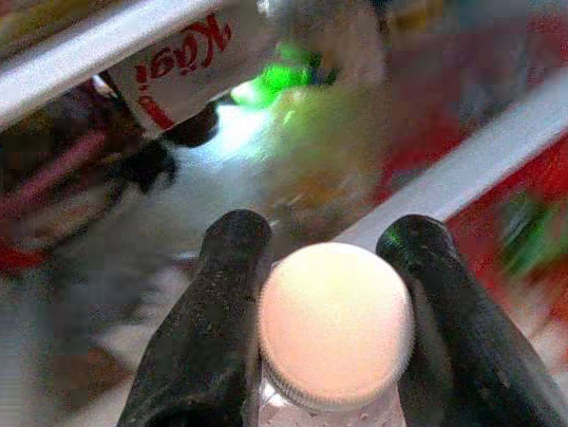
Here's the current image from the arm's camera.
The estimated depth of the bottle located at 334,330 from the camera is 2.9 inches.
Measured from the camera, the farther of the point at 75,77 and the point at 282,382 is the point at 75,77.
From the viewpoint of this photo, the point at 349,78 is 15.7 inches away.
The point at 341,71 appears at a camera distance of 15.6 inches.
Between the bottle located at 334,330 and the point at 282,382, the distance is 0.5 inches.
